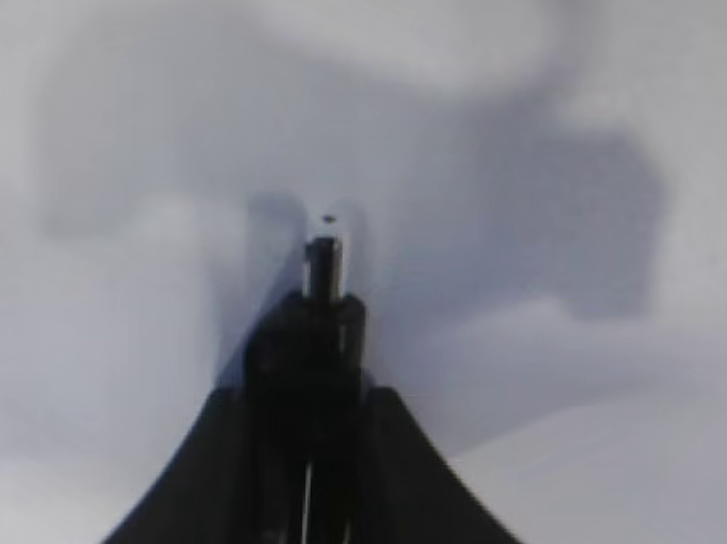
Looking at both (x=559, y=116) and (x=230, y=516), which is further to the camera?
(x=559, y=116)

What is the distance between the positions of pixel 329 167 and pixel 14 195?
41 mm

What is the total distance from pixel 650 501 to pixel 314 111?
0.081 meters

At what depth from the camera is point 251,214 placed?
0.353 ft

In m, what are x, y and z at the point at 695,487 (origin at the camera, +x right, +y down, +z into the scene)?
(0.051, 0.033, 0.133)

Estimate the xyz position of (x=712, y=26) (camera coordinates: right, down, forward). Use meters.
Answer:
(0.042, -0.030, 0.103)

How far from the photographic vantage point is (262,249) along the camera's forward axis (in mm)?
110

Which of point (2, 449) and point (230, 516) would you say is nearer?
point (230, 516)

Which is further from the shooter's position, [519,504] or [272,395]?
[519,504]

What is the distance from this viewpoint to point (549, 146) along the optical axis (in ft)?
0.353

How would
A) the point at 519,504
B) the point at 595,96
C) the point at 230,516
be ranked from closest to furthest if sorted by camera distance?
the point at 230,516 < the point at 595,96 < the point at 519,504

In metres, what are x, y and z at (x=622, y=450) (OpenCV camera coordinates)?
(0.039, 0.027, 0.129)

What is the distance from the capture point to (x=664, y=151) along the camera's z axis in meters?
0.109

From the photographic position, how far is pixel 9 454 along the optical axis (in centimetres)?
12.0

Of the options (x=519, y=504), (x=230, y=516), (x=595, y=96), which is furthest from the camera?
(x=519, y=504)

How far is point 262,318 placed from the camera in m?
0.113

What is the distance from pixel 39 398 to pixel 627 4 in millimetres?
94

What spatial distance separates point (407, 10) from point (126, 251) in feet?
0.156

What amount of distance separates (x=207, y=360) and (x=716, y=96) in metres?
0.075

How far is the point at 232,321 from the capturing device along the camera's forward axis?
0.114 meters

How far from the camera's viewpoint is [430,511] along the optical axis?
85 mm

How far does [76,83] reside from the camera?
9.9cm
